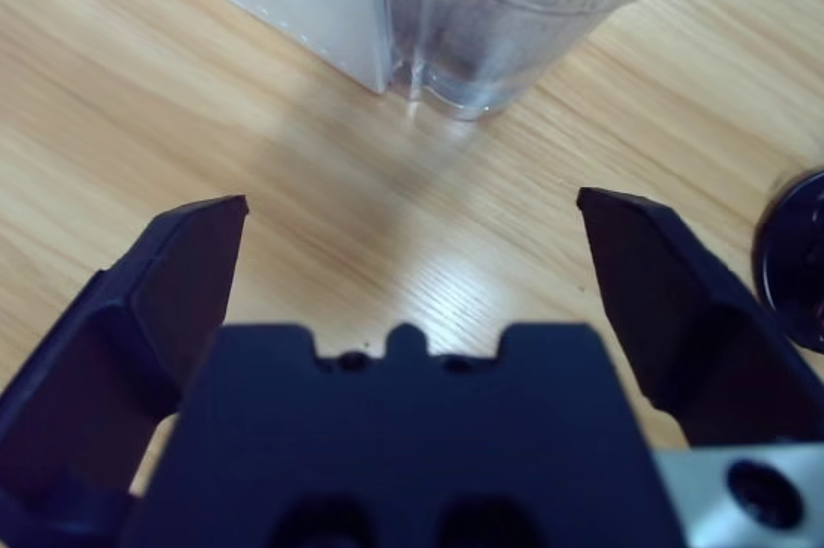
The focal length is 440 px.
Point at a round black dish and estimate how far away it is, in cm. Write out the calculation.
Position in the image: (820, 262)
Opposite edges: (812, 171), (812, 349)
Apparent size = 349 - 171 = 178 px
Physical size ~ 10.4 cm
Depth = focal length * physical size / apparent size = 440 * 10.4 / 178 = 25.7 cm
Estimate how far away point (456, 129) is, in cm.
25.7
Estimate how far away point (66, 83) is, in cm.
25.2
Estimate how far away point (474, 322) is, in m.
0.260
